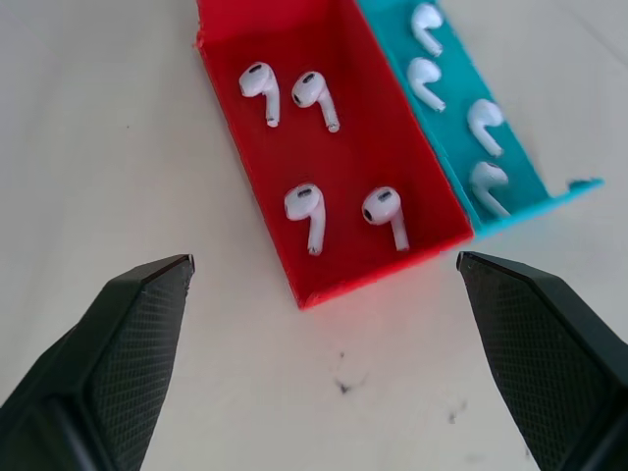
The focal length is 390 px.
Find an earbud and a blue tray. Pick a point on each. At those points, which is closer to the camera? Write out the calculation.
Earbud: pixel (383, 205), depth ≈ 21.6 cm
Blue tray: pixel (526, 198), depth ≈ 24.9 cm
Comparison: 21.6 < 24.9
Closer: earbud
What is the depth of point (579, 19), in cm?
30.9
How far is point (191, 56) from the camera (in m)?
0.255
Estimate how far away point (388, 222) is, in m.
0.226
